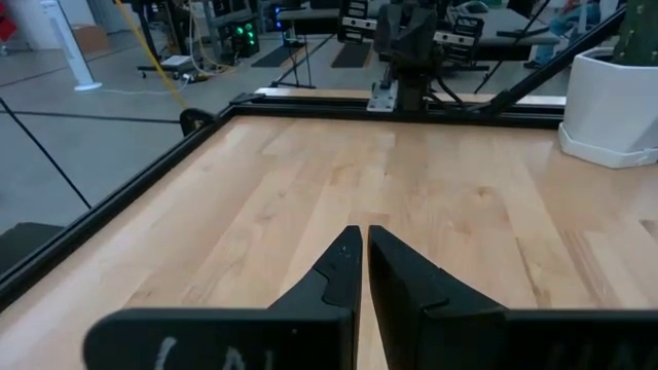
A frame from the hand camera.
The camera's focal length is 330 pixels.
From where the picture was taken, point <637, 263> is about 13 inches away.
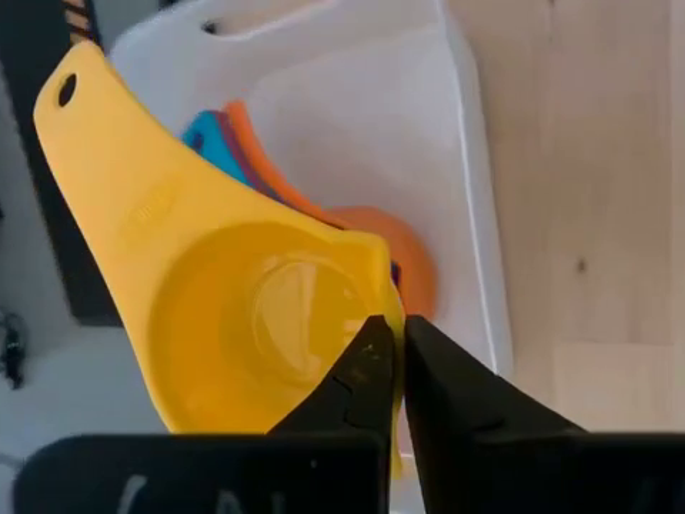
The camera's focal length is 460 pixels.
From where the picture was taken, point <483, 120> is about 8 inches away.
